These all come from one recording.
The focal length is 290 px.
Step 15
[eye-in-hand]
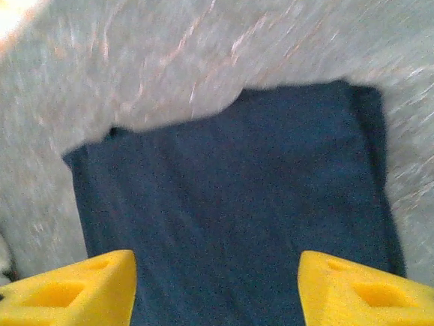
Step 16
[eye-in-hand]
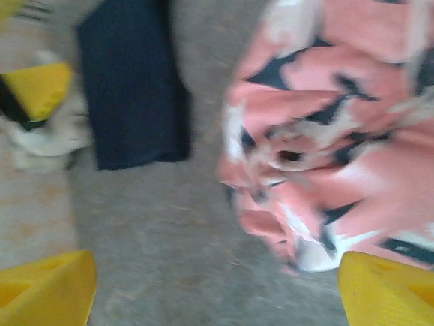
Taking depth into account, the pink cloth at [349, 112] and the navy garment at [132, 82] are 29.9 centimeters apart.
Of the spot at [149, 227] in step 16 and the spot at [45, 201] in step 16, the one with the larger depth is the spot at [45, 201] in step 16.
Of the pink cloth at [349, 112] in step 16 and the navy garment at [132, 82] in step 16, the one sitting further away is the navy garment.
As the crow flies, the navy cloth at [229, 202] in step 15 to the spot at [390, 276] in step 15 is 13.3 centimeters.
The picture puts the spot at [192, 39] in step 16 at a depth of 36.7 centimeters.
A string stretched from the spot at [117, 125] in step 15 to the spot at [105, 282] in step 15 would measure 23.1 centimeters.
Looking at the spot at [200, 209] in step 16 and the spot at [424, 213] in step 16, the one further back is the spot at [200, 209] in step 16.
